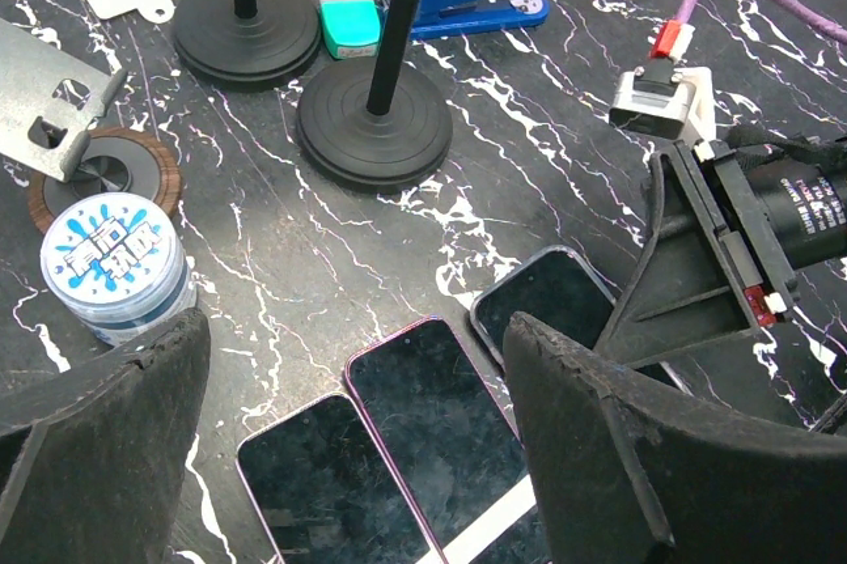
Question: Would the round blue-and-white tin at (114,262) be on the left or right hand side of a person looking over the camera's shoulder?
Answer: Left.

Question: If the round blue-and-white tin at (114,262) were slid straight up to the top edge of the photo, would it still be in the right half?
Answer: No.

